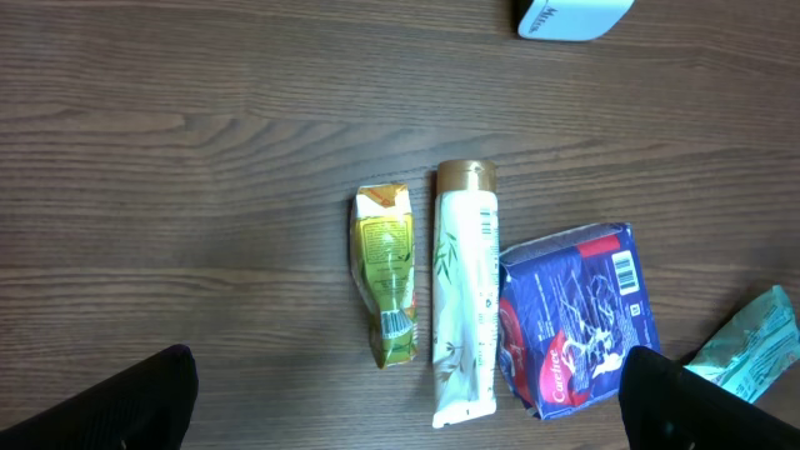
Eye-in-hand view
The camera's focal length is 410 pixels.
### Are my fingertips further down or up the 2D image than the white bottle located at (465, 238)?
down

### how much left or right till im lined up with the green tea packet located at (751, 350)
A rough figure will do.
32 cm to the right

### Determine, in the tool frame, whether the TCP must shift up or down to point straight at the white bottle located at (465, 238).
down

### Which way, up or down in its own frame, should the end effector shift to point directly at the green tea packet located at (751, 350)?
down

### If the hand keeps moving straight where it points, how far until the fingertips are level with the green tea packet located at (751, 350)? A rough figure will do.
approx. 21 cm

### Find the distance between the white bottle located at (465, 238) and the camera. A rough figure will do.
approx. 31 cm

